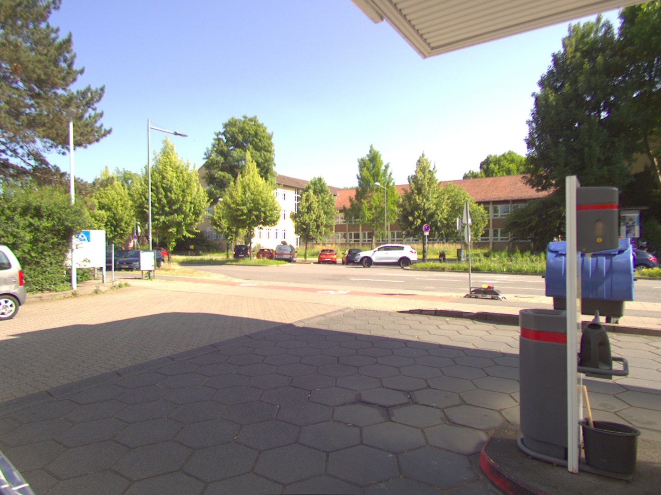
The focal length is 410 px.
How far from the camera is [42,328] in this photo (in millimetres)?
7469

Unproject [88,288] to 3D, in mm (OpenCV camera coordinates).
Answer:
(-7854, 1298, 13062)

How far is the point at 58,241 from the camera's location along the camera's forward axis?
12070 mm

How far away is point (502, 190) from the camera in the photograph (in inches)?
2725

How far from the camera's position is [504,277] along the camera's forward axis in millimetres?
21269

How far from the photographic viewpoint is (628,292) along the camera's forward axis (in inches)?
270

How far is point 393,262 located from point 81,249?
19536mm

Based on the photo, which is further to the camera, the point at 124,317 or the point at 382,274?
the point at 382,274

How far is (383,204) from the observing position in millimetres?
53594

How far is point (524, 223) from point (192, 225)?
113 ft

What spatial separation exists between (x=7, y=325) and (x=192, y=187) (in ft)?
70.2

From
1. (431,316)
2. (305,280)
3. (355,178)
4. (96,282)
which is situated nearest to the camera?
(431,316)

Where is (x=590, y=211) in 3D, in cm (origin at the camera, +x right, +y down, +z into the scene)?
(2209, -297, 3595)

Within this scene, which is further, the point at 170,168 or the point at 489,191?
the point at 489,191

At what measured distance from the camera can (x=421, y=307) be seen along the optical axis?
9816mm

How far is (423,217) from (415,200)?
70.6 inches

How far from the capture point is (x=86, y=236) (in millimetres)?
14213

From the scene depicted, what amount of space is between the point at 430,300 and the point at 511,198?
57.8 m

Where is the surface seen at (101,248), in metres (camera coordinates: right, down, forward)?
(-8.38, 0.04, 14.72)

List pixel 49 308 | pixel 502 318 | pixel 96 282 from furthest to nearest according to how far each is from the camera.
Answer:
pixel 96 282 > pixel 49 308 > pixel 502 318

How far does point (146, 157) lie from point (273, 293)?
17.9 m

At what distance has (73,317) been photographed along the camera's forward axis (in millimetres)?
8874

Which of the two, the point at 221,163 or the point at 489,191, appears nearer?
the point at 221,163
